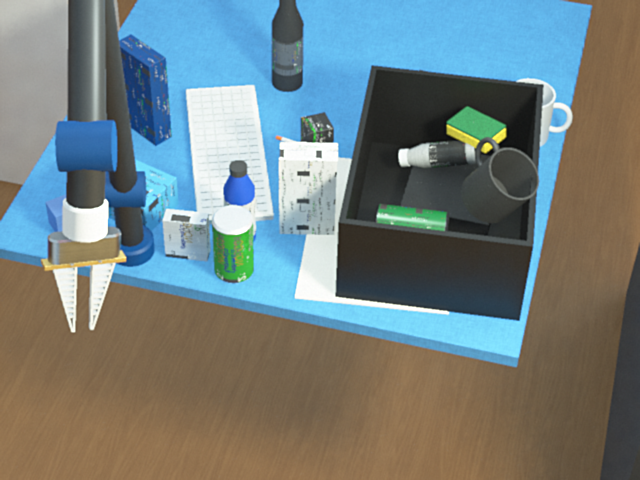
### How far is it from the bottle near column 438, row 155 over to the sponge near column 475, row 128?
0.08 m

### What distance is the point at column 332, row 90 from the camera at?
2.60 m

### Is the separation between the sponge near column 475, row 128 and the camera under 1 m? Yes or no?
No

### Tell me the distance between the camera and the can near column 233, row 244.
2.16 m

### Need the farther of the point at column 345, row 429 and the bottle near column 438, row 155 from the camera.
The point at column 345, row 429

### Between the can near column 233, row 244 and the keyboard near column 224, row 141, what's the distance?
0.35 m

